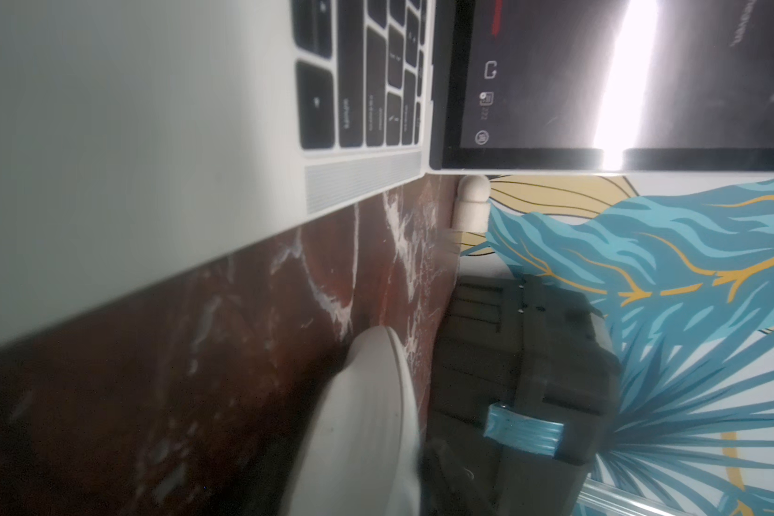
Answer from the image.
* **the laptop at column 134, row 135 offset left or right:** left by 2.8 cm
